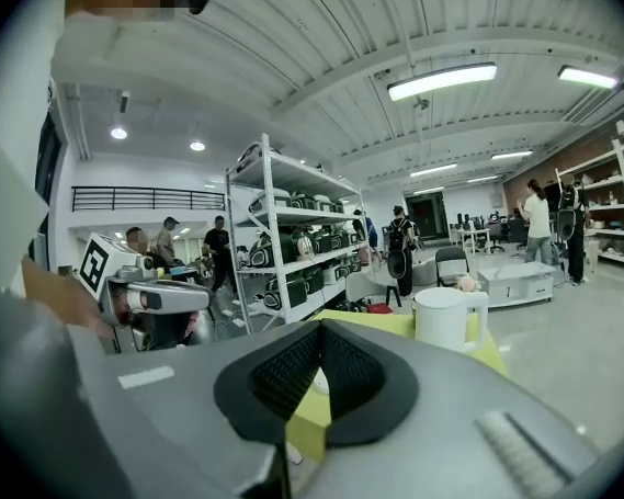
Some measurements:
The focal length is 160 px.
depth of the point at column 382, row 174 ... 4.51 metres.
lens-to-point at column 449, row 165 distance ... 2.88 metres.
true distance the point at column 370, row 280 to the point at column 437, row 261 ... 1.21 metres.
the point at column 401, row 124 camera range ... 2.10 metres.
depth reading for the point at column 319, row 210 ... 1.84 metres.
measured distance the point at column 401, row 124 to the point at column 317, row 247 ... 2.53 metres.
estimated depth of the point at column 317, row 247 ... 1.78 metres.
